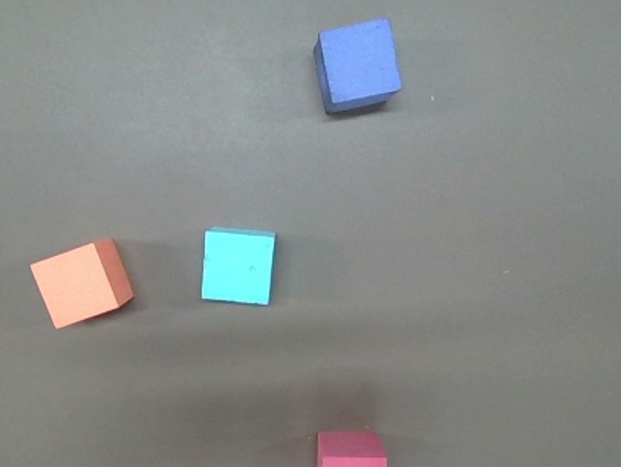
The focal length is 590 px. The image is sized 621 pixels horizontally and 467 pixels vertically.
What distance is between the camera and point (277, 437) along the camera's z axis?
22.82 inches

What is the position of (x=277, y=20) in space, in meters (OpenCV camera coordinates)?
(-0.031, -0.191, 0.549)

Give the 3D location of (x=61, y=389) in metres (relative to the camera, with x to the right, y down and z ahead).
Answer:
(-0.246, 0.154, 0.561)

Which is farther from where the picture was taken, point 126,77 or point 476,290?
point 476,290

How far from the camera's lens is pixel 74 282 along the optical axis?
0.493 m

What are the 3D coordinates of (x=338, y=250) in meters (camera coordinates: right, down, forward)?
(0.026, 0.017, 0.569)

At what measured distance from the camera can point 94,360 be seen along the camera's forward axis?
0.561m

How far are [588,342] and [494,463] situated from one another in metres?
0.152

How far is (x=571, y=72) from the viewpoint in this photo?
0.571 m

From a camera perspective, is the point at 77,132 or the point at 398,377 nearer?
the point at 77,132

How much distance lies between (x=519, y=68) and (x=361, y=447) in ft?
1.248

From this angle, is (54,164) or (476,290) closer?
(54,164)

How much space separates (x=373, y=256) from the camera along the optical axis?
572mm

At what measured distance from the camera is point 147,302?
56.1cm

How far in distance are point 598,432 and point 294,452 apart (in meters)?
0.308

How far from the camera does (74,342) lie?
0.559 metres

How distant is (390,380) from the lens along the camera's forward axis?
1.912 ft

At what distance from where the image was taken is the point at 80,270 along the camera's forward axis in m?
0.493

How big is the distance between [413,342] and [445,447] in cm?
11.6

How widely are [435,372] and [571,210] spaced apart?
202mm

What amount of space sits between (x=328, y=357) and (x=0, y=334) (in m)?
0.321
